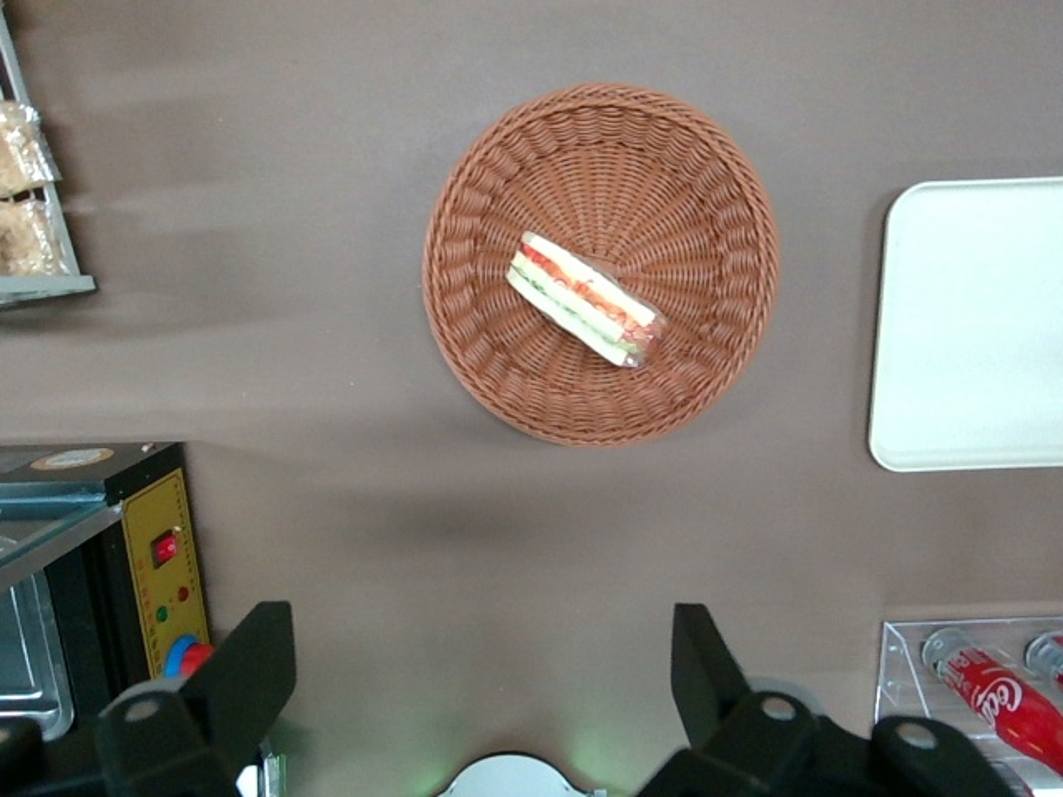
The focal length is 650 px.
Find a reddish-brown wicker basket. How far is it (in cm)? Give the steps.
Position in the image: (500, 181)
Endpoints: (600, 85), (600, 445)
Span in pixels = 445 − 85 = 360 px
Actual span ≈ 29.1 cm
Distance from the camera = focal length × actual span / span in pixels = 650 × 29.1 / 360 = 52.5 cm
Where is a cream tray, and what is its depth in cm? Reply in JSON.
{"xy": [972, 324], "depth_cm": 59.0}
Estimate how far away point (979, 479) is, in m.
0.625
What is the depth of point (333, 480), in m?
0.627
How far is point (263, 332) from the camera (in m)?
0.596
